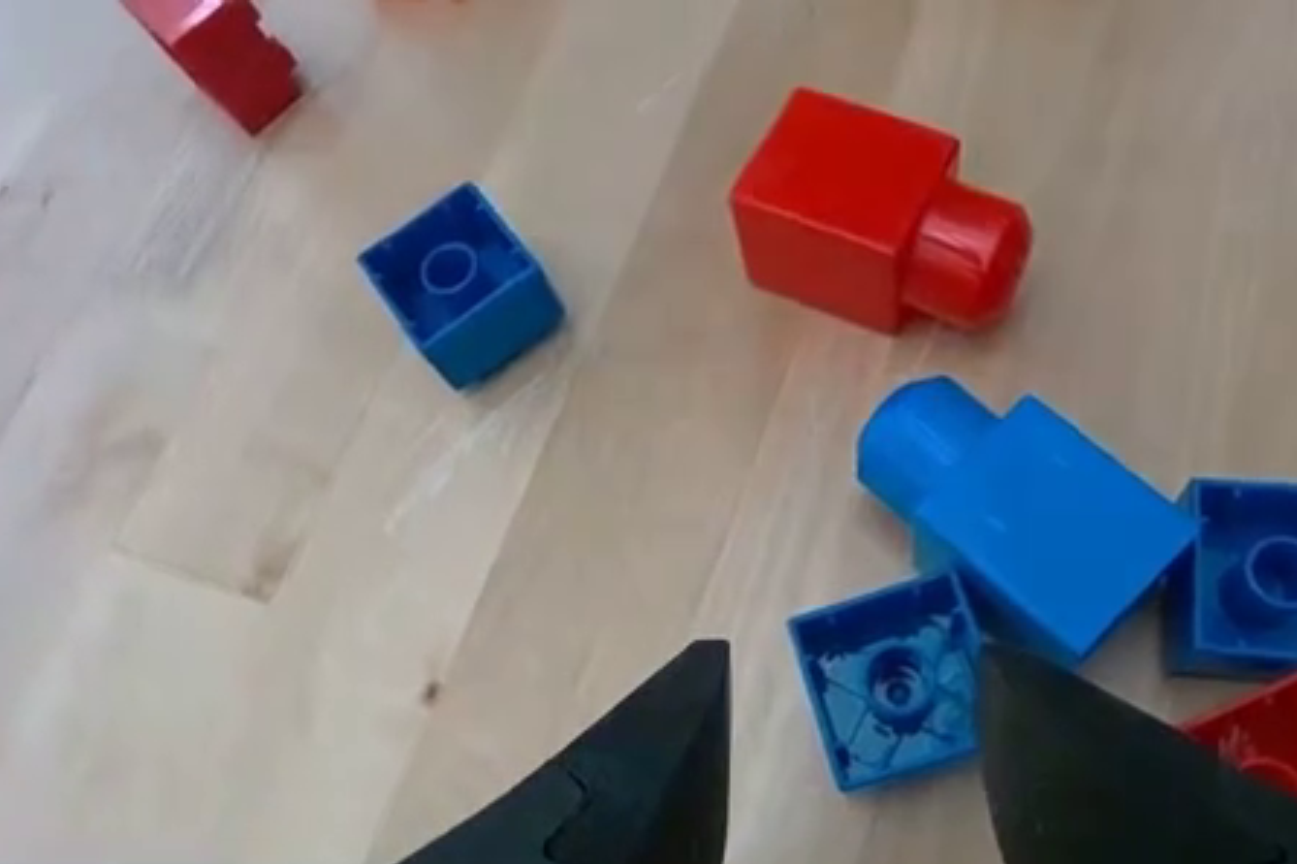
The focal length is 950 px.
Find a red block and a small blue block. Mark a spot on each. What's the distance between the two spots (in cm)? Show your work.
Red block: pixel (879, 242), depth ≈ 18.3 cm
Small blue block: pixel (1281, 592), depth ≈ 16.8 cm
Gap in the image plane ≈ 9.7 cm
Depth gap = 18.3 − 16.8 = 1.5 cm
Straight-line distance = √(gap in the image plane² + depth gap²) = √(9.7² + 1.5²) = 9.8 cm
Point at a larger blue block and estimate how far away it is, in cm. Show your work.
Pixel: (1028, 510)
Opposite edges: (883, 408), (1130, 606)
Span in the image = √((1130 − 883)² + (606 − 408)²) = 317 px
Physical span ≈ 5.7 cm
Depth = focal length × physical span ÷ span in the image = 950 × 5.7 ÷ 317 = 17.1 cm
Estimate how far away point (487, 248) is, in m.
0.21
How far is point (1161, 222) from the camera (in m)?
0.21
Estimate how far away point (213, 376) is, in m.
0.23
